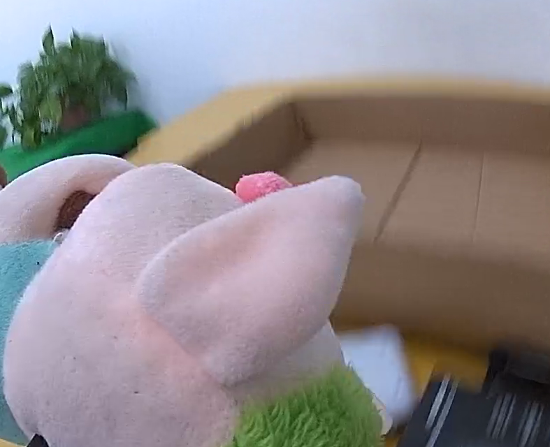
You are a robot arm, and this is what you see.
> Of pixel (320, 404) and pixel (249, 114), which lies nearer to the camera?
pixel (320, 404)
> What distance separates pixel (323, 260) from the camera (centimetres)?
7.3
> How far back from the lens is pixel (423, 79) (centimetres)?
92.1
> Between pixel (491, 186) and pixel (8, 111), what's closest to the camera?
pixel (491, 186)
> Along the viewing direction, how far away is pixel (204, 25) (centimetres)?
111.3
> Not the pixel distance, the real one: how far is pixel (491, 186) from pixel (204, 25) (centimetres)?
94.2
